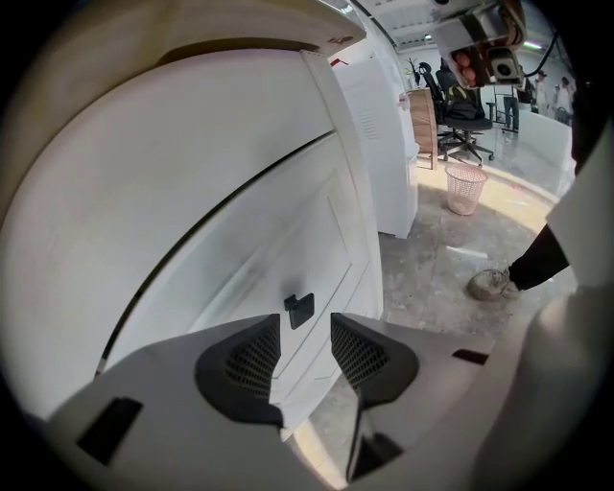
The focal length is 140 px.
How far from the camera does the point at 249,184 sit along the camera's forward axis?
9.0cm

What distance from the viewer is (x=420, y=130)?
0.89 meters

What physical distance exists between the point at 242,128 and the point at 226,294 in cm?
10.8

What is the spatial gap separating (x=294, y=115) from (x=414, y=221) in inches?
37.31

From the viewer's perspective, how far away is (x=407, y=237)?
715mm

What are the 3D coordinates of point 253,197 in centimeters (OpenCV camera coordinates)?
(-3.6, -3.3, 9.3)

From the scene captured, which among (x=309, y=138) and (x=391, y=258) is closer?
(x=309, y=138)

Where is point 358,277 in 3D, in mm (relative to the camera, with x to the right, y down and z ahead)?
(72, 46, 198)

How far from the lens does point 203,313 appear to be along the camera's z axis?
0.08 metres

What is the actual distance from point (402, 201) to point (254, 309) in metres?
0.75

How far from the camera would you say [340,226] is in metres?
0.15

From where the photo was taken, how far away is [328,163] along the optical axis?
0.14 metres

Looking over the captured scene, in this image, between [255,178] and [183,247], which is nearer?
[183,247]

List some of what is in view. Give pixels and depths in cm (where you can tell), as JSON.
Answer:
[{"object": "pink wastebasket", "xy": [465, 187]}, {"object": "drawer", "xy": [279, 265], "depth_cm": 11.2}]

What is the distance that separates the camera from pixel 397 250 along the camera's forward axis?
2.270 ft

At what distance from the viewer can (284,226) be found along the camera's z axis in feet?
0.36

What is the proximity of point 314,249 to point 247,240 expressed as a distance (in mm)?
60

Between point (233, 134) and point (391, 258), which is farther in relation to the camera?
point (391, 258)
